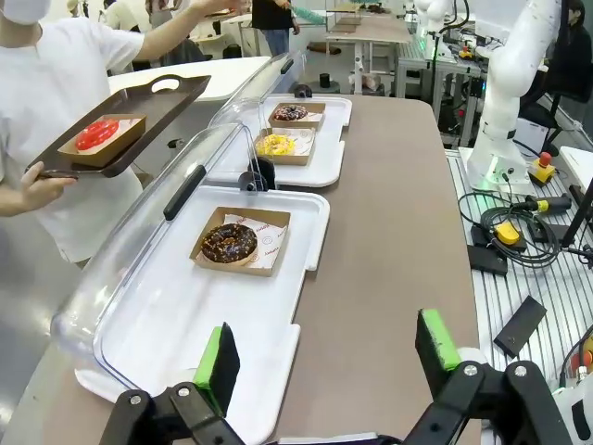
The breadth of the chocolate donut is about 9.2 cm.
